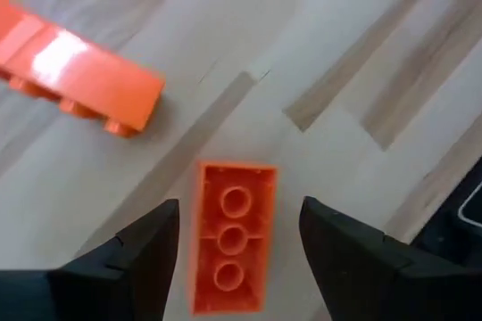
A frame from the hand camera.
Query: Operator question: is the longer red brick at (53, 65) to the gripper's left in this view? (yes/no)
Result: yes
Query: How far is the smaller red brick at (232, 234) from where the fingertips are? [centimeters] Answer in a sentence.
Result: The smaller red brick at (232, 234) sits 1.3 centimeters from the gripper's fingertips.
